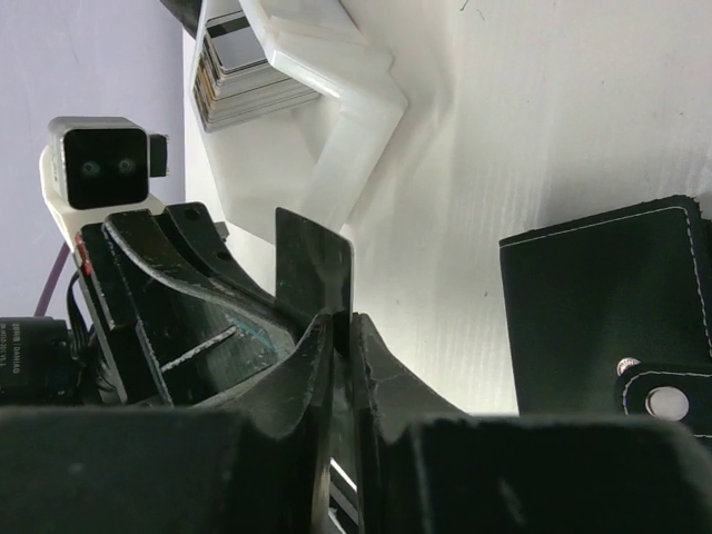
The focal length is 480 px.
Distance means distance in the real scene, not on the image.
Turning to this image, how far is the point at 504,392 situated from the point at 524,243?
75 millimetres

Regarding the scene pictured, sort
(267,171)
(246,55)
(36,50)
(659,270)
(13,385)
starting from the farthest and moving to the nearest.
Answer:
(36,50)
(267,171)
(246,55)
(13,385)
(659,270)

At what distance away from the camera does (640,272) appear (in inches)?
5.92

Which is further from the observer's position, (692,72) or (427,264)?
(427,264)

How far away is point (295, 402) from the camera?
8.1cm

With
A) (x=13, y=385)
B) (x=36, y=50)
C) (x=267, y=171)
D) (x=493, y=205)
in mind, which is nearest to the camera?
(x=493, y=205)

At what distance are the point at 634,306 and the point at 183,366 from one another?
17.4 centimetres

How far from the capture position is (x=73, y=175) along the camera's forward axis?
230mm

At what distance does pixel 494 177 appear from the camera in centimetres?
21.7

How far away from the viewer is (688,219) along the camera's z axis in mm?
141

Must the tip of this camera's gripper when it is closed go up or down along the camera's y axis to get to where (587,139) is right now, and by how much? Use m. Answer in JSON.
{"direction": "up", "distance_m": 0.064}

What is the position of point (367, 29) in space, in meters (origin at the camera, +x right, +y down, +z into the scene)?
(0.007, -0.146, 0.295)

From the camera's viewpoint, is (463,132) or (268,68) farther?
(268,68)

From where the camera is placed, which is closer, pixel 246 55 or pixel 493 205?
pixel 493 205

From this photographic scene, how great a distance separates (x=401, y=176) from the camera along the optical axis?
27.6 centimetres

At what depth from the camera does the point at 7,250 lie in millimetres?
668

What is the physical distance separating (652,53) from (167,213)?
21.0cm

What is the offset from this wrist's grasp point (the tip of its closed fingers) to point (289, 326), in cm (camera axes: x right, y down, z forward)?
(-1.9, 0.4, 2.3)

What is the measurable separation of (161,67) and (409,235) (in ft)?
2.06

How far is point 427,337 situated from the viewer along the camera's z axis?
0.26m

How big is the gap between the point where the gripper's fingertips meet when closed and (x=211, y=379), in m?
0.09

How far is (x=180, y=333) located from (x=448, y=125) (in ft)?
0.53

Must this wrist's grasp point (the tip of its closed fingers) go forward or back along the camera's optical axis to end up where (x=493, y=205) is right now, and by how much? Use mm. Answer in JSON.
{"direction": "forward", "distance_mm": 70}

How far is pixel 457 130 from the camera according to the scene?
0.24 metres

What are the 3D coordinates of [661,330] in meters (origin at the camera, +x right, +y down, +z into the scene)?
(0.092, 0.019, 0.146)

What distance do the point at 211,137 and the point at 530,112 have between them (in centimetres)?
22.2

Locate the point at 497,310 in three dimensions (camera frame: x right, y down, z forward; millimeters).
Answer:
(65, 20, 220)
